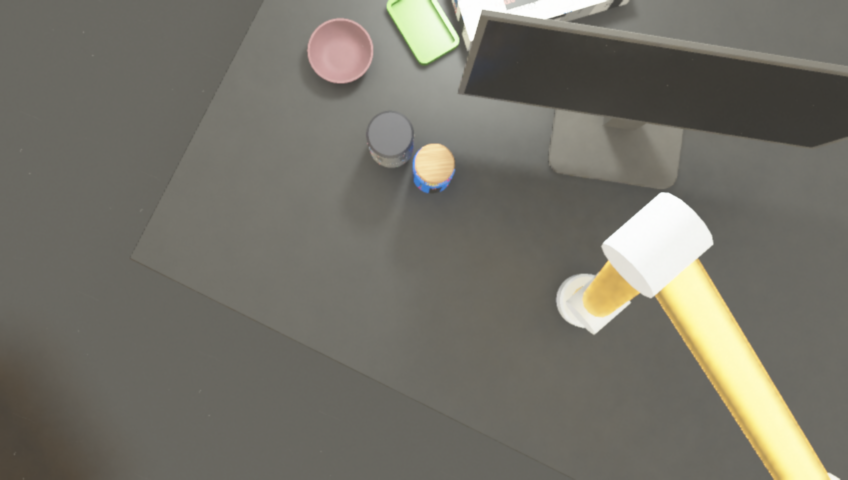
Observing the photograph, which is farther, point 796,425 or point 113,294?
point 113,294

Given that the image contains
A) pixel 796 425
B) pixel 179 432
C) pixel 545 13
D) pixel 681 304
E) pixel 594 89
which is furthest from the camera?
pixel 179 432

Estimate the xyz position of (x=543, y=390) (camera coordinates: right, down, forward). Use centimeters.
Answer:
(19.9, 25.1, 120.8)

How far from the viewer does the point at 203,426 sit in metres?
1.840

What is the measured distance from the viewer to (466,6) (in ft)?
3.853

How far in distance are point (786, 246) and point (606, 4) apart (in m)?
0.509

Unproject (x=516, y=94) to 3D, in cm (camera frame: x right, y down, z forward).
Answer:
(13.6, -21.4, 106.5)

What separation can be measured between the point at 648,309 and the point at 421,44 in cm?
58.8

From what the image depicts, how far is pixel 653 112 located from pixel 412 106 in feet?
1.292

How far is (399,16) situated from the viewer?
122.4 centimetres

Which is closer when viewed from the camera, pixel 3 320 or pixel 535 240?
pixel 535 240

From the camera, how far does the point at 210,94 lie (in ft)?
6.149

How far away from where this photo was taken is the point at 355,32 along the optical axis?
1208 millimetres

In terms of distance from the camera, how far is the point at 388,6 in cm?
121.2

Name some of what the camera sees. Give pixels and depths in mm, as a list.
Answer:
- tray (423, 28): 1224 mm
- can (390, 138): 1108 mm

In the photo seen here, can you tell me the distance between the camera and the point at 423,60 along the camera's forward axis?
3.970 feet

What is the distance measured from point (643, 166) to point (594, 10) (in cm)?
27.5

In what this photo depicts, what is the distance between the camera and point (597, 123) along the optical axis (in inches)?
47.94
